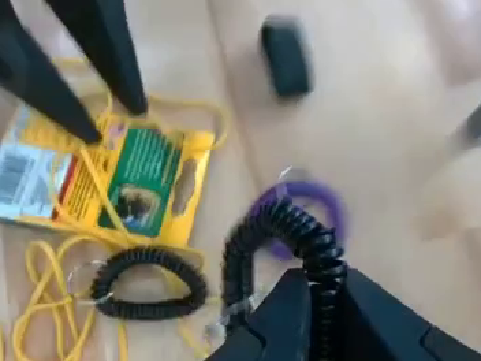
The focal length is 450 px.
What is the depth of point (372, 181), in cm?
26.5
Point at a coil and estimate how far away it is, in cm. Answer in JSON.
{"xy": [323, 304], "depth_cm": 9.6}
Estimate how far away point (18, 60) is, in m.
0.162
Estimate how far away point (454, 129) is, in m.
0.281
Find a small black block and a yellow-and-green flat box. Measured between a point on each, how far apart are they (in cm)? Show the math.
Small black block: at (286, 55), depth: about 26.2 cm
Yellow-and-green flat box: at (99, 179), depth: about 23.9 cm
Difference across the image: about 12.6 cm
Depth difference = 26.2 - 23.9 = 2.3 cm
Distance = sqrt(difference across the image^2 + depth difference^2) = sqrt(12.6^2 + 2.3^2) = 12.8 cm
